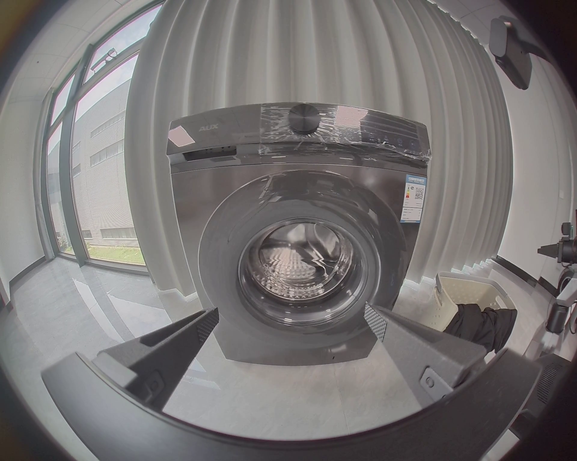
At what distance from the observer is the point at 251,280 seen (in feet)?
1.347

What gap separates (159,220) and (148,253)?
28.7cm

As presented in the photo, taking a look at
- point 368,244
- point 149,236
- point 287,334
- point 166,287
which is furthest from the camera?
point 166,287

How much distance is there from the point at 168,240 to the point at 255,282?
0.632 meters

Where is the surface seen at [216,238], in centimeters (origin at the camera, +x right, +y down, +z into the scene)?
(-14.4, 1.6, 29.7)

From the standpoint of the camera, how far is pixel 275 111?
0.249 meters

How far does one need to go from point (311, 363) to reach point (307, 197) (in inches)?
24.70

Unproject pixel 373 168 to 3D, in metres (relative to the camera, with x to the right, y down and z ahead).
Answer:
(0.171, -0.124, 0.275)

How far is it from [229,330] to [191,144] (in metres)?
0.527

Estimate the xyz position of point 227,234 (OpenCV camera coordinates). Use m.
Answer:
(-0.120, 0.009, 0.297)

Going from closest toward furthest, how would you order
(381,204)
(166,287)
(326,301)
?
(381,204) < (326,301) < (166,287)

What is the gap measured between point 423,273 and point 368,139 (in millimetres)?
1263

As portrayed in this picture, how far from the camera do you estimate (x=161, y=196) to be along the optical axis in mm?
655

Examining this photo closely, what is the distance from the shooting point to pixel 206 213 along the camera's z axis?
12.33 inches

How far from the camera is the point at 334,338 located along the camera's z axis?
37.7cm

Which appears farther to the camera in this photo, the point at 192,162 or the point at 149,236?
the point at 149,236

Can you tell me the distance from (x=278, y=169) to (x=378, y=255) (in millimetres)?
273

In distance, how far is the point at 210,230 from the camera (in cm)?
29.0

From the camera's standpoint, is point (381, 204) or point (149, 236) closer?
point (381, 204)

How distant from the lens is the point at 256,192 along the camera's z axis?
26.6cm

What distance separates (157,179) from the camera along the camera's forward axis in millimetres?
624

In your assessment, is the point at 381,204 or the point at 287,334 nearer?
the point at 381,204

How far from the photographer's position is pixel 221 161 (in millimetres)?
277
